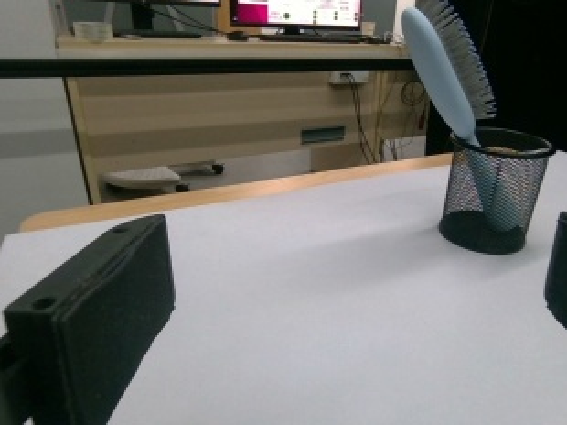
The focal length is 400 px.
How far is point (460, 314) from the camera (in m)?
0.288
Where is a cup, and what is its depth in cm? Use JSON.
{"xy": [498, 169], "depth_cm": 33.3}
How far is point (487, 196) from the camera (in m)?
0.348
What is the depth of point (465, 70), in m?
0.314
